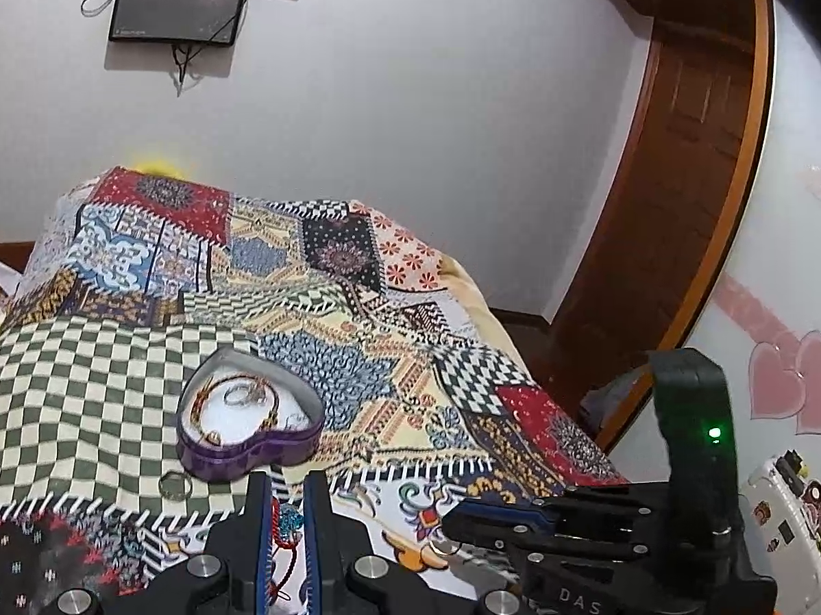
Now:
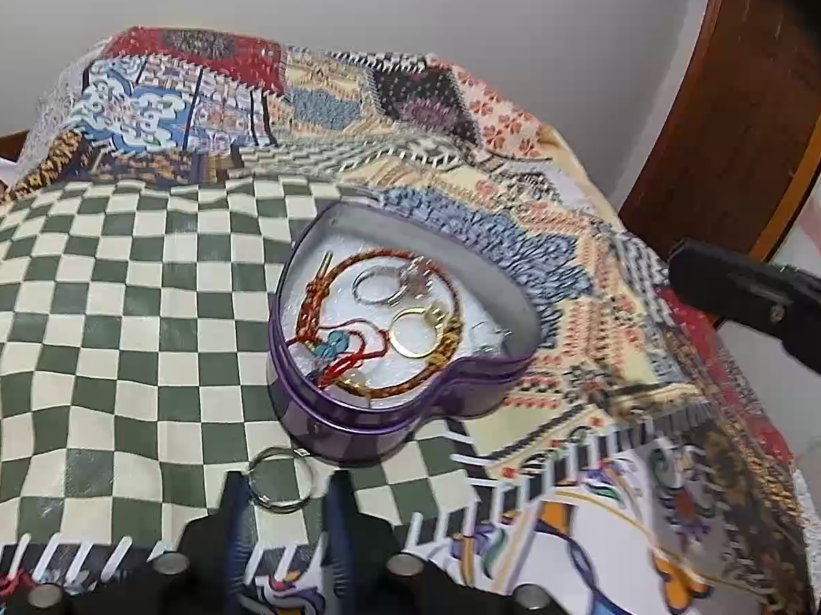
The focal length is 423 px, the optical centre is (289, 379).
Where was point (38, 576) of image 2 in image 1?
[55, 510]
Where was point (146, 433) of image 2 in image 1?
[113, 459]
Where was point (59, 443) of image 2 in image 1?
[71, 455]
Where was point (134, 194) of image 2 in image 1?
[112, 332]
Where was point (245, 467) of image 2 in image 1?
[159, 479]
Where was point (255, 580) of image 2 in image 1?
[158, 529]
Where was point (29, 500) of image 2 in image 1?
[53, 480]
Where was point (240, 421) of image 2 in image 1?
[159, 459]
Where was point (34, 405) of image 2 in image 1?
[58, 438]
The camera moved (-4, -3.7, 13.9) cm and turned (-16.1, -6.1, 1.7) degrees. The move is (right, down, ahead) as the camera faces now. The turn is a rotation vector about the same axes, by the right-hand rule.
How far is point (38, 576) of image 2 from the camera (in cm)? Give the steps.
Match in image 1: (55, 510)
Lens distortion: too large to triangulate
Depth ≈ 9.0 cm
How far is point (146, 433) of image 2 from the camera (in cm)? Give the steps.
Match in image 1: (113, 459)
Lens distortion: too large to triangulate
Depth ≈ 12.9 cm
